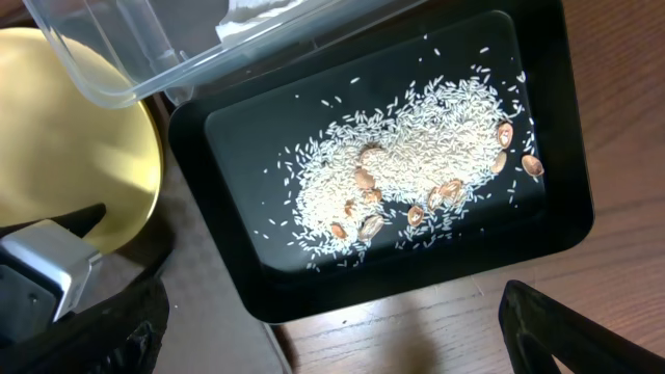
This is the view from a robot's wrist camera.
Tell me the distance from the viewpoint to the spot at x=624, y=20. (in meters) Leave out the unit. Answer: 0.239
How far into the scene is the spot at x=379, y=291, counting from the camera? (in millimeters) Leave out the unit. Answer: 283
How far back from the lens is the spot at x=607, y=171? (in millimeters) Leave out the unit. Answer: 268
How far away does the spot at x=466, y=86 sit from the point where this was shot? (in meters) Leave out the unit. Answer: 0.254
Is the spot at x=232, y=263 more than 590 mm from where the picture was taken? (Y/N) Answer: N
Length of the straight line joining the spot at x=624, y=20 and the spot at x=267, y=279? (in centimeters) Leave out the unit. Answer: 34.5
